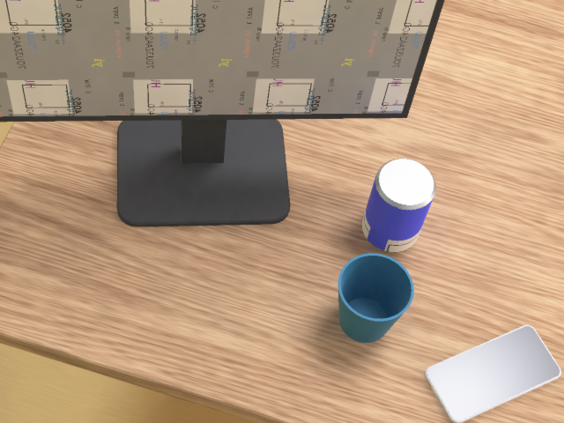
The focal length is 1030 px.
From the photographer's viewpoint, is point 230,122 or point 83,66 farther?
point 230,122

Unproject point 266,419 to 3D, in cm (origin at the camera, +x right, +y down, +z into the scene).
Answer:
(-1.8, 23.9, 117.9)

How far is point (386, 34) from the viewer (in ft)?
3.730

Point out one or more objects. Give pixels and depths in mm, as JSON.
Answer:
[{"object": "phone", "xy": [492, 374], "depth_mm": 1216}, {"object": "monitor", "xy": [209, 87], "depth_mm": 1190}]

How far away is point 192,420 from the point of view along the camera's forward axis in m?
2.046

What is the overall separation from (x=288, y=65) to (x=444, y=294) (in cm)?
35.0

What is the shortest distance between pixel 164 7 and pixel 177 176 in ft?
0.989

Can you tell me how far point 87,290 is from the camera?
1.235 meters

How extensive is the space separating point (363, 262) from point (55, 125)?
0.459 meters

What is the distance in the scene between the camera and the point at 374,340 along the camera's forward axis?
122.7 centimetres

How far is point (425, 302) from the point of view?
1.268 meters

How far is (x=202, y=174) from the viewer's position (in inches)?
52.27

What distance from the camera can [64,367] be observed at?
2.080 metres

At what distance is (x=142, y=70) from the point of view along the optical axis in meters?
1.156

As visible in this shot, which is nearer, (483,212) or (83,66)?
(83,66)

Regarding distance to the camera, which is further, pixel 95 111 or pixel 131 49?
pixel 95 111

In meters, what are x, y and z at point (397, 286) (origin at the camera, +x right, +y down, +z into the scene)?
(0.136, 0.089, 1.213)

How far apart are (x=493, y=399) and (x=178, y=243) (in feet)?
1.396
